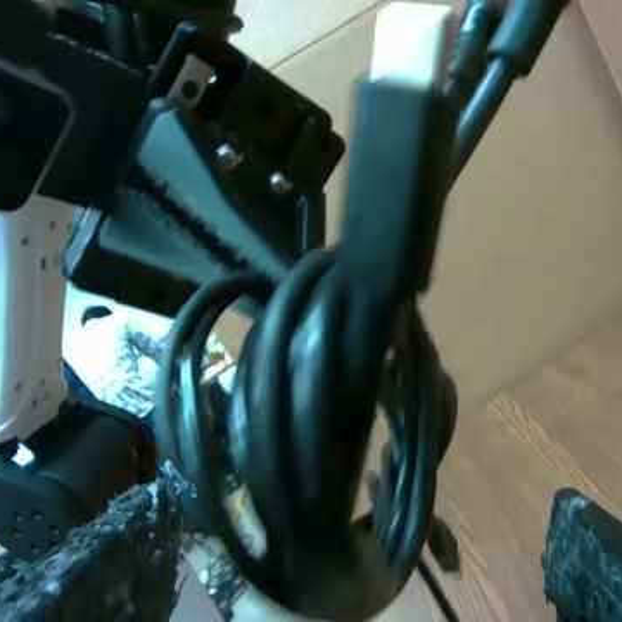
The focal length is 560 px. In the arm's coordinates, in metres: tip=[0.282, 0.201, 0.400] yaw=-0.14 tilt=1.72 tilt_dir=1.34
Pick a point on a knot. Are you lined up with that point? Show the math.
Knot: at (327, 398)
Going straight down, the gripper lands at: (370, 514)
Error right in the picture ≈ 0.006 m (measured parallel to the ground, though from here the point appears left of the landing spot)
Error up in the picture ≈ -0.003 m
Picture right, in the arm's axes = (cos(yaw), sin(yaw)) = (cos(-0.14), sin(-0.14)) = (0.990, -0.140)
Picture up, in the arm's axes = (-sin(yaw), cos(yaw)) = (0.140, 0.990)
Move = error right × picture right + error up × picture up = 0.006 × (0.990, -0.140) + (-0.003) × (0.140, 0.990) = (0.006, -0.004) m
Target = tip + move = (0.282, 0.201) + (0.006, -0.004) = (0.288, 0.197) m
Distance to move = √(0.006² + (-0.004)²) = 0.007 m
Lined up (within 0.02 m)? 0.007 < 0.02, so yes
